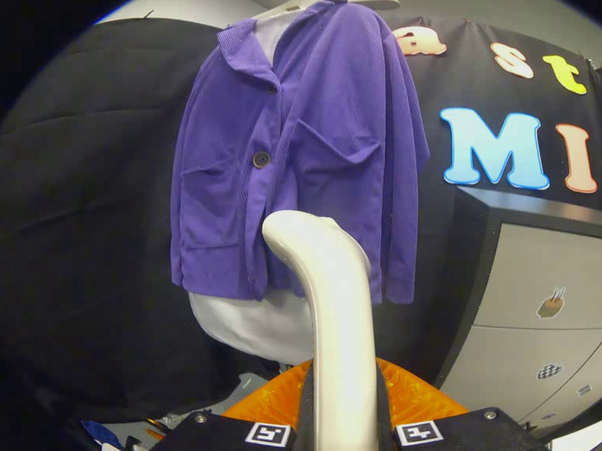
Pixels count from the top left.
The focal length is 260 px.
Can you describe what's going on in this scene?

A purple jacket hangs over a white garment in front of a black cloth backdrop, with a curved white object reaching up in front of it. Colorful cutout letters decorate the cloth on the right, above a gray cabinet with small stickers on it. Orange gripper parts with black-and-white markers show at the bottom.

Please tell me whether the surface at (299, 125) or the white garment near (257, 323) is farther from the camera.

white garment near (257, 323)

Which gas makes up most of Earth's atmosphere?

Nitrogen

How far apart, point to point, are the purple corduroy shirt near (303, 156) and the spot near (339, 335)? In m, please.

0.245

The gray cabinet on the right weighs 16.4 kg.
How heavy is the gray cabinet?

16.4 kg

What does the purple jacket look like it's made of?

It seems to be made of ribbed corduroy fabric.

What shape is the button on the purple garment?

The button is round.

